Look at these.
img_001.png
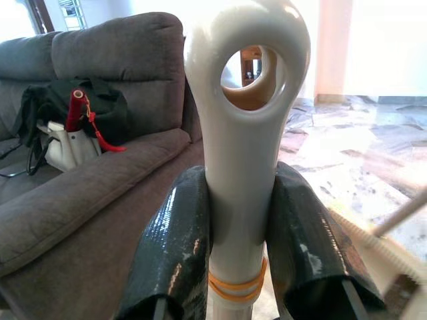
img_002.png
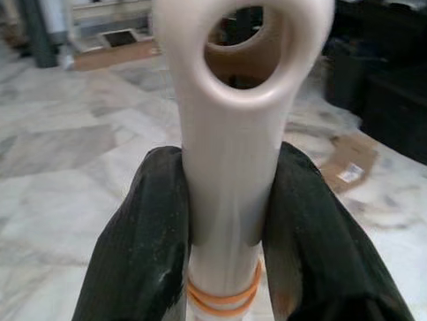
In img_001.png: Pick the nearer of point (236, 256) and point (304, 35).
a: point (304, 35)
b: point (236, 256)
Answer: a: point (304, 35)
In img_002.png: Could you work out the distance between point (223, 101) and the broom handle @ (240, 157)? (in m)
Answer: 0.013 m.
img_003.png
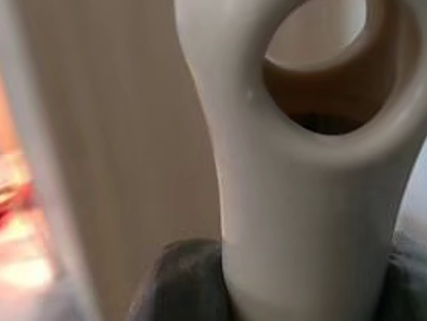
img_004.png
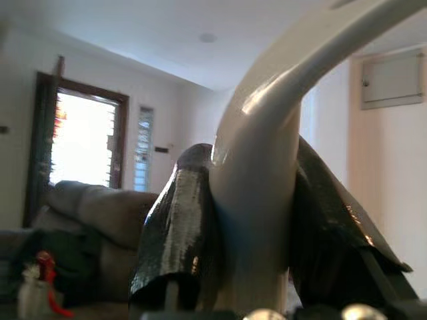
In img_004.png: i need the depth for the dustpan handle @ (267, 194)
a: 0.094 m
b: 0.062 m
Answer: b: 0.062 m
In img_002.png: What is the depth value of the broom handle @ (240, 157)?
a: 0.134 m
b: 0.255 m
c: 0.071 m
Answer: c: 0.071 m
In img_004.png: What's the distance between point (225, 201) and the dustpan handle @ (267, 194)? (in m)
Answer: 0.010 m.
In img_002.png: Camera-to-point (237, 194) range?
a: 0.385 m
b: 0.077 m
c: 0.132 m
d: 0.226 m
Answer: b: 0.077 m
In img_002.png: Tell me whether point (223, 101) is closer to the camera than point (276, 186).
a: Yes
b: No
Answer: a: Yes
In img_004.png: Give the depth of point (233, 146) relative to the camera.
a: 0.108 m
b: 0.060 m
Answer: b: 0.060 m
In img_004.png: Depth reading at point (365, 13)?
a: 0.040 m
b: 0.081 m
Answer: b: 0.081 m
